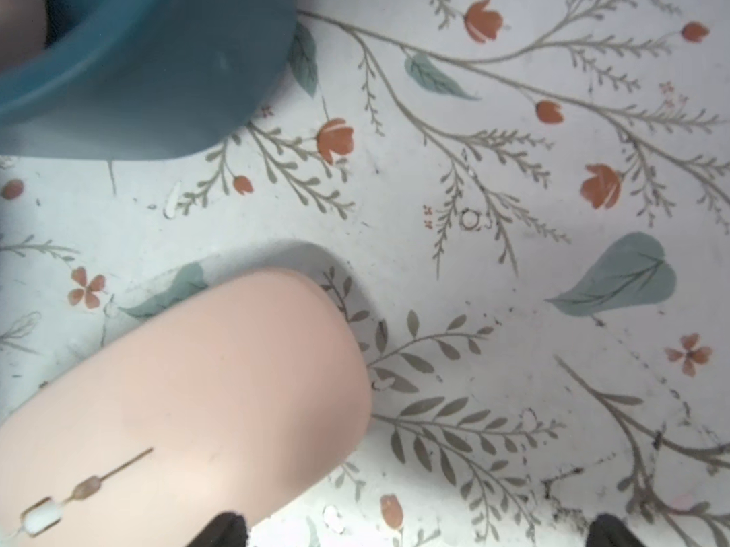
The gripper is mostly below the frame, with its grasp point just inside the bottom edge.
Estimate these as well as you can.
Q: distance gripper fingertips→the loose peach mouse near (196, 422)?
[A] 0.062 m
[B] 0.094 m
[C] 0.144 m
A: [A]
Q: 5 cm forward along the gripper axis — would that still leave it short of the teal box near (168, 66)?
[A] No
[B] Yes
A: [A]
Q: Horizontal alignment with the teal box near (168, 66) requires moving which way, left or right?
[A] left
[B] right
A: [A]
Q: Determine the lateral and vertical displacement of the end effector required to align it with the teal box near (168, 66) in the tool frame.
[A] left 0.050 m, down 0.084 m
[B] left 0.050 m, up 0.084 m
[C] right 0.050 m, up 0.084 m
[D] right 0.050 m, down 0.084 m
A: [B]
